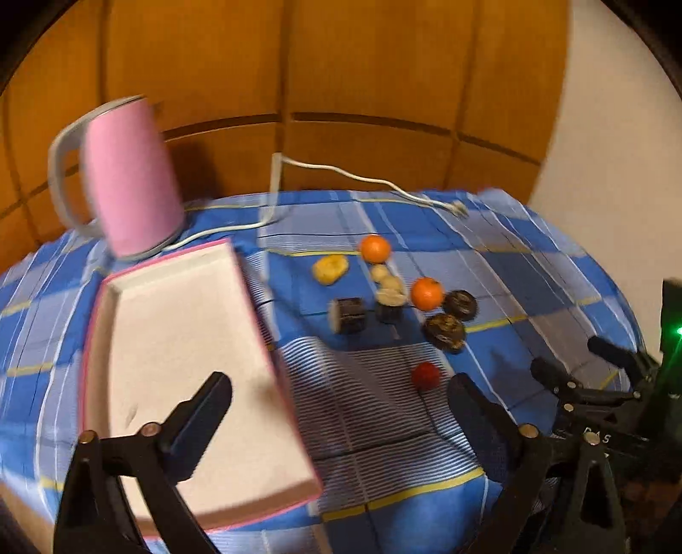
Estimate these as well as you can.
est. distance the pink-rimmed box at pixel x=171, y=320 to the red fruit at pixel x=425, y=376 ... 26.0cm
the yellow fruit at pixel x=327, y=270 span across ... 3.0cm
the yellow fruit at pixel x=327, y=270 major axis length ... 4.6cm
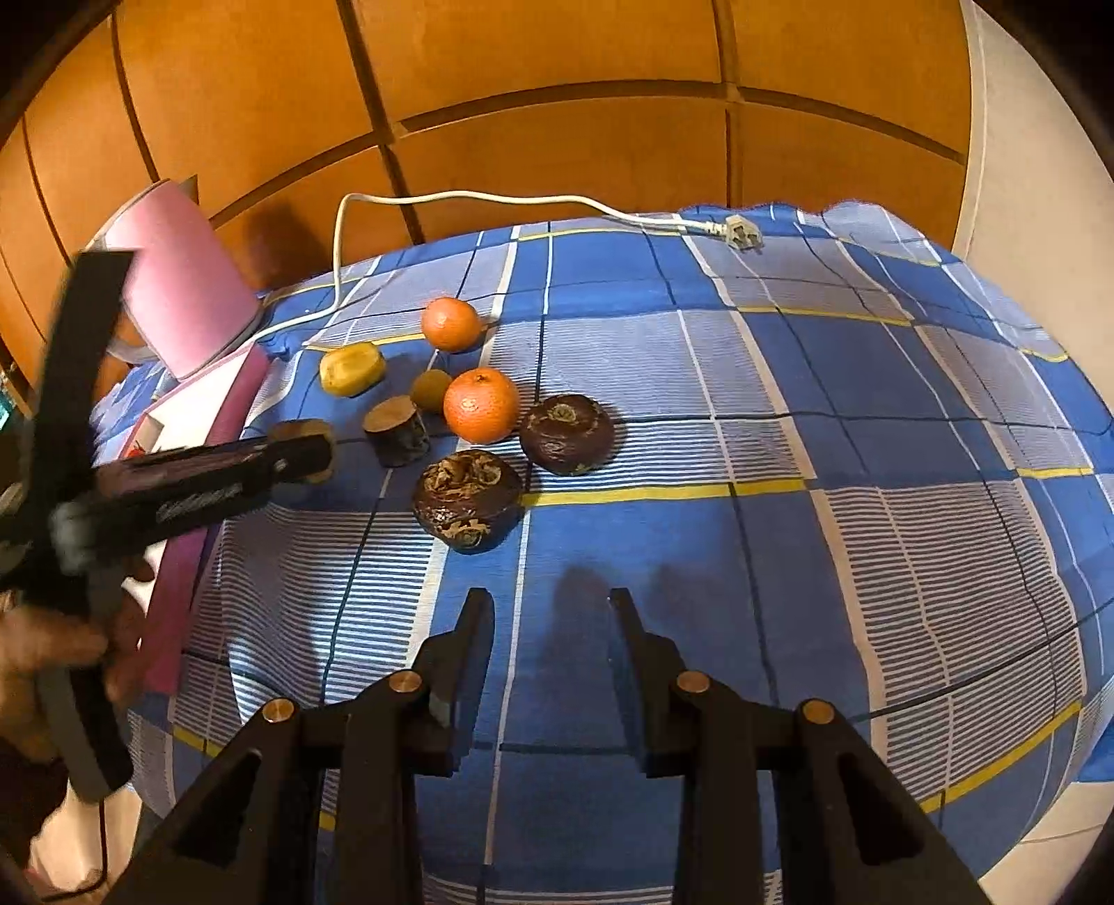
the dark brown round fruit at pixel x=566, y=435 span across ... 4.3cm
